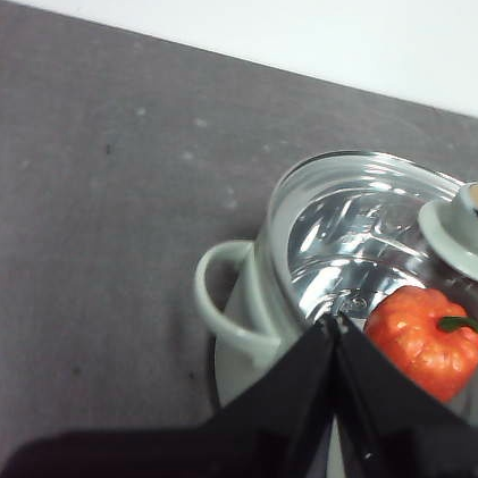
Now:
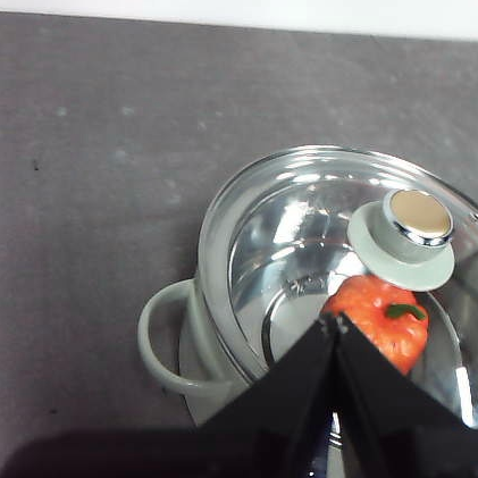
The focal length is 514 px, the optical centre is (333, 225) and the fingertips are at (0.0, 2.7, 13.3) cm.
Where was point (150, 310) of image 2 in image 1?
[208, 259]
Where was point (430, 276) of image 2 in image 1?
out of view
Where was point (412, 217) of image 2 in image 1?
out of view
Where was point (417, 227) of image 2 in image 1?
out of view
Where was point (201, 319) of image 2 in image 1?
[258, 276]
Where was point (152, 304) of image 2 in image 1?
[211, 255]
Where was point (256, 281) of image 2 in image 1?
[310, 276]
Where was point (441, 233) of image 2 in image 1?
out of view
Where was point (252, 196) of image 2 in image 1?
[321, 188]
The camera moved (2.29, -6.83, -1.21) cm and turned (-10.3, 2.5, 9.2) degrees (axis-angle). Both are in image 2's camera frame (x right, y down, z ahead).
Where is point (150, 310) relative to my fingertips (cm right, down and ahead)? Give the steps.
In image 1: (208, 259)
Lens distortion: small
Without the rotation = (208, 259) rotated by (10.3, -2.5, -9.2) degrees = (184, 188)
Disparity in y = 188 − 310 = -122 px
Pixels from centre = 188 − 225 = -37 px
Depth = (focal length × move down − pixels from centre × move ahead) ÷ disparity = (514 × (-6.83) − (-37) × (-1.21)) ÷ (-122) = (-3510.62 − 44.77) ÷ (-122) = -3555.39 ÷ (-122) = 29.1 cm
Right of the camera = (x − centre x) × depth ÷ focal length = (150 − 333) × 29.1 ÷ 514 = -10.4 cm
Down from the camera = (y − centre y) × depth ÷ focal length = (310 − 225) × 29.1 ÷ 514 = 4.8 cm
From the fingertips = (right, down, depth) − fingertips = (-10.4, 4.8, 29.1) − (0.0, 2.7, 13.3) = (-10.4, 2.1, 15.8) cm
Would the fingertips close on that exact spot? no
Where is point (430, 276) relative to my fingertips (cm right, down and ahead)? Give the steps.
In image 1: out of view, so can't triangulate
Depth ≈ 30.1 cm
Right of the camera = (x − centre x) × depth ÷ focal length = (430 − 333) × 30.1 ÷ 514 = 5.7 cm
Down from the camera = (y − centre y) × depth ÷ focal length = (276 − 225) × 30.1 ÷ 514 = 3.0 cm
From the fingertips = (right, down, depth) − fingertips = (5.7, 3.0, 30.1) − (0.0, 2.7, 13.3) = (5.7, 0.3, 16.8) cm
Would the fingertips close on that exact spot? no
